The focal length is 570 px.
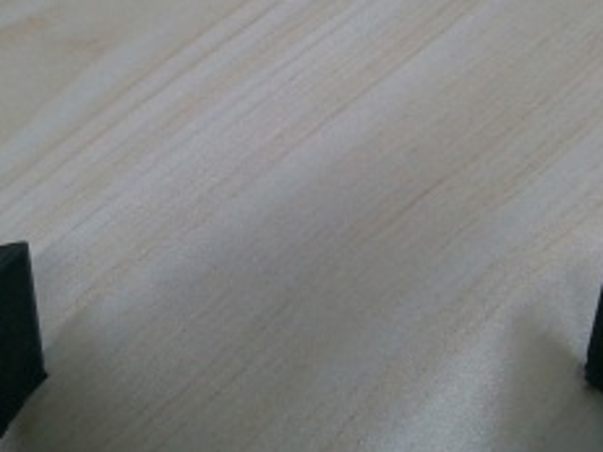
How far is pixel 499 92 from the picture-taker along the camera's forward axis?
0.13 metres

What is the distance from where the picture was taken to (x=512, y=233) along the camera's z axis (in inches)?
4.48

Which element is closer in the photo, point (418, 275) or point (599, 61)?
point (418, 275)

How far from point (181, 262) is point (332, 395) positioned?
0.121 ft

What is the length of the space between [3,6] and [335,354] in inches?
4.51

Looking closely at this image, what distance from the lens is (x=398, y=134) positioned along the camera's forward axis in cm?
12.3

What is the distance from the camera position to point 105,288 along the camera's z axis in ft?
0.34

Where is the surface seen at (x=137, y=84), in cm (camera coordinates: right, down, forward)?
(-3.7, -3.2, 12.5)

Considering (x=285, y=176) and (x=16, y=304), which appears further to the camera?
(x=285, y=176)

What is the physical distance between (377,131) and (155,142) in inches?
1.86

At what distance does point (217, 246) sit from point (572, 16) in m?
0.10

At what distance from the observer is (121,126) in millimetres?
120

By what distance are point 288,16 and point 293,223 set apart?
0.06m

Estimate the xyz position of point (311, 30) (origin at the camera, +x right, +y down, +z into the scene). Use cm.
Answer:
(0.2, -4.7, 13.5)

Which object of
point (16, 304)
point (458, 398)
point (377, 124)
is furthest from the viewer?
point (377, 124)

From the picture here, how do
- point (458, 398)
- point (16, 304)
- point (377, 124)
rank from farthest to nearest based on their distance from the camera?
1. point (377, 124)
2. point (458, 398)
3. point (16, 304)

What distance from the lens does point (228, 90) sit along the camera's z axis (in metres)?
0.13

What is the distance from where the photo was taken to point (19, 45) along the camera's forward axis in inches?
5.05

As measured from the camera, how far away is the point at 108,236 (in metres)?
0.11

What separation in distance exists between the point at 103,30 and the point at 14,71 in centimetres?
2.3

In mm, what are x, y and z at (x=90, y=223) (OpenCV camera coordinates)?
(-42, -1, 109)

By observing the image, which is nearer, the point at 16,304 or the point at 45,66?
the point at 16,304

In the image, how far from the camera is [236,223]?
0.364ft
